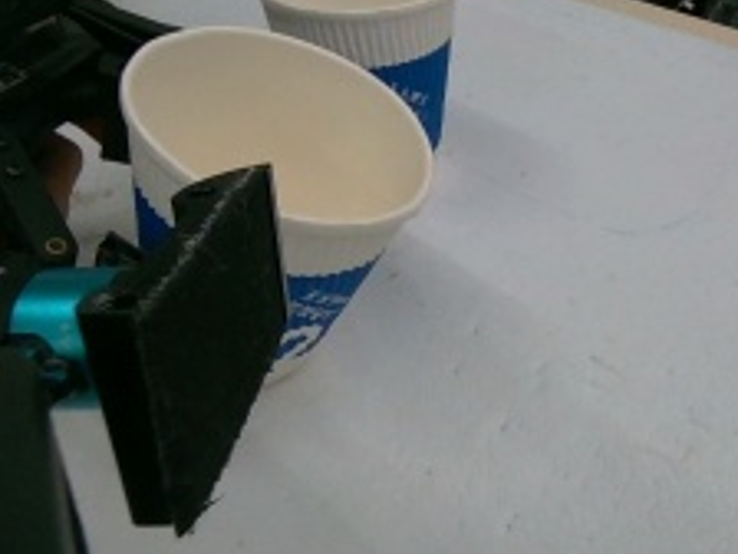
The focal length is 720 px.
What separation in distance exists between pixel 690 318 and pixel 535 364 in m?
0.064

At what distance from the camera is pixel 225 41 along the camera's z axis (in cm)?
20.1

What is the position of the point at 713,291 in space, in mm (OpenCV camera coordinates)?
(133, 6, 260)

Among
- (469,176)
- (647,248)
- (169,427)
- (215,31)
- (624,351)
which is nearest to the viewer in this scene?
(169,427)

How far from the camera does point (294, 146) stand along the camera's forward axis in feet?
0.701

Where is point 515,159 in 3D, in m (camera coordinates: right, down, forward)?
(0.070, -0.056, 0.335)

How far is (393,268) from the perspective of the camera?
286mm

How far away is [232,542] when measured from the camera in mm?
211

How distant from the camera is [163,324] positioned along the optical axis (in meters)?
0.079

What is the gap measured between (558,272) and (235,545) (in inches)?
5.91

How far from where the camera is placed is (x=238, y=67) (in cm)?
20.5

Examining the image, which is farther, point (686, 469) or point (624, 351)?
point (624, 351)

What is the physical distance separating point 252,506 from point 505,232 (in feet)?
0.482

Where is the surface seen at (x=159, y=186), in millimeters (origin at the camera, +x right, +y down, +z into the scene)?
(-48, -21, 175)

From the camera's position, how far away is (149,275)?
81 mm

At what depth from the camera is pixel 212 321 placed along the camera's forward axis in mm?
89

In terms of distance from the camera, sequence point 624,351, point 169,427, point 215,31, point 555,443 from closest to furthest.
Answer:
point 169,427, point 215,31, point 555,443, point 624,351

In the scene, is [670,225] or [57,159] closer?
[57,159]

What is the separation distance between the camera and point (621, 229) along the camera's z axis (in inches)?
11.46

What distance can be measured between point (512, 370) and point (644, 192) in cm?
12.1

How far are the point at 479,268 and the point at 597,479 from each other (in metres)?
0.099

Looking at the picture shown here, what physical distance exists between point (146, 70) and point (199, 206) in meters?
0.107

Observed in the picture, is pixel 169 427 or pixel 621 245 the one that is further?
pixel 621 245
